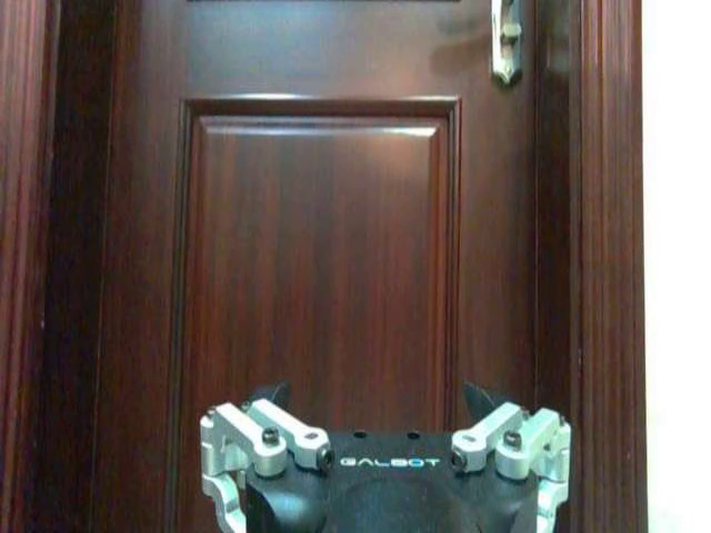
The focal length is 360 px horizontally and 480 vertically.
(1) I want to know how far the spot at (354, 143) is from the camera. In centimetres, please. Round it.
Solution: It's 56 cm away.
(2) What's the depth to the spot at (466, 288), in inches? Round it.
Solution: It's roughly 21 in from the lens.
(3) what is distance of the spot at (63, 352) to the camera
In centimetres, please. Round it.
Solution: Roughly 50 cm from the viewpoint.
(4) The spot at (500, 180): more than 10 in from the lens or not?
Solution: Yes
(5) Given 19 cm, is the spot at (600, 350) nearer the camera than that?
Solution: No
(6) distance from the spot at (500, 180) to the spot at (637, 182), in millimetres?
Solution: Best guess: 170 mm.
